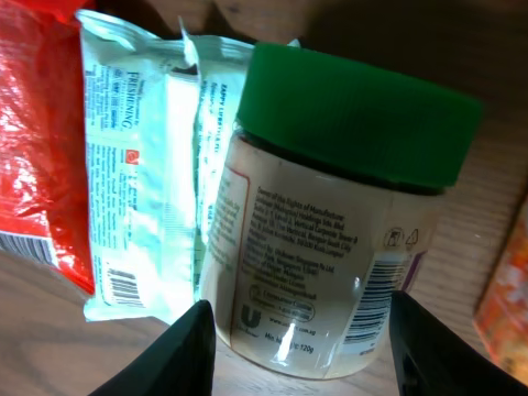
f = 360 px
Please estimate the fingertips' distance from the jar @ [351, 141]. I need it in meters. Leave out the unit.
0.05
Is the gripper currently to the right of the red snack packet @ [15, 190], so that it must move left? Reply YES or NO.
YES.
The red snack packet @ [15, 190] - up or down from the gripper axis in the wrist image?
up
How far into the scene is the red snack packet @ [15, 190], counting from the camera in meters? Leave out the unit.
0.13
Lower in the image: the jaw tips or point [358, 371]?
Point [358, 371].
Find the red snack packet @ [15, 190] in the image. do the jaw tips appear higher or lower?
Lower.
